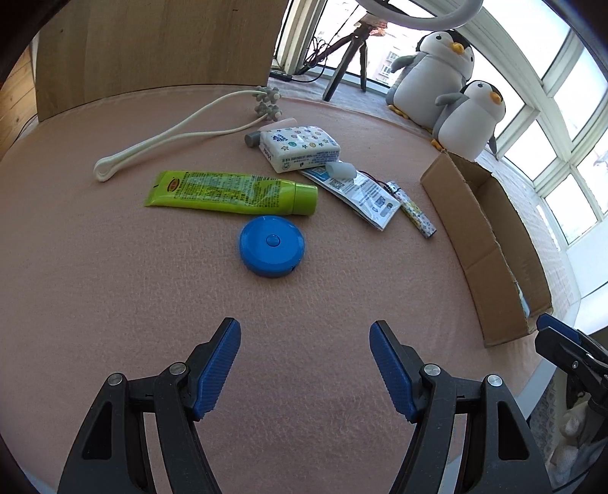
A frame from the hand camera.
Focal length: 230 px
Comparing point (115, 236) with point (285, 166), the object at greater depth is point (285, 166).
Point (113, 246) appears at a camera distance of 5.7in.
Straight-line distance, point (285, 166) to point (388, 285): 5.8in.
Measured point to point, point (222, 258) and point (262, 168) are 4.4in apart.
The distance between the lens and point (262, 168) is 8.9in.
